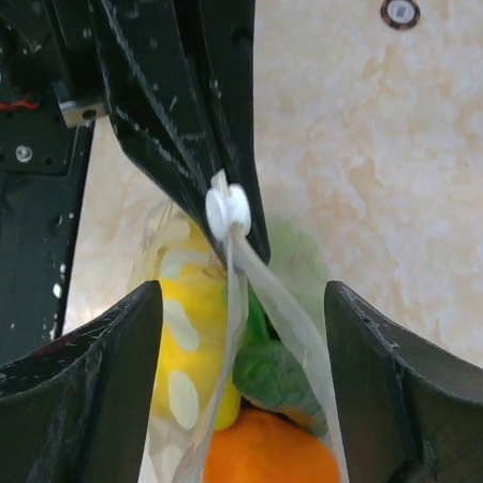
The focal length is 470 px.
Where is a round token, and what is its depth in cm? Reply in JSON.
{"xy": [399, 11], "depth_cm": 46.0}
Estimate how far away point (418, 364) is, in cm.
8.4
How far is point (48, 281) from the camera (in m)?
0.376
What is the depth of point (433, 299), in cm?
39.1
